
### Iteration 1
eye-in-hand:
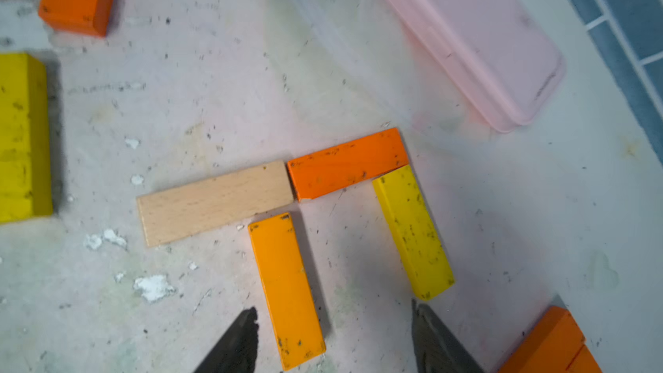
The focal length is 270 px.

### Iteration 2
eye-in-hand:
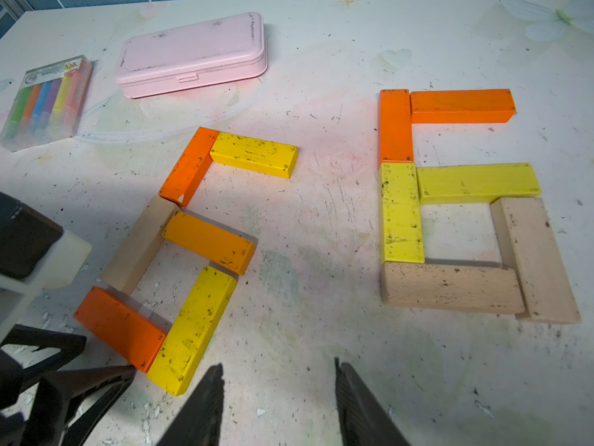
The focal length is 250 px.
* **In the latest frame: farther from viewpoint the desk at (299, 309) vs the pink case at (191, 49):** The pink case.
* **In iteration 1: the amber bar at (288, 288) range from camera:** 0.171 m.
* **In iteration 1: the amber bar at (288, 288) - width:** 0.028 m.
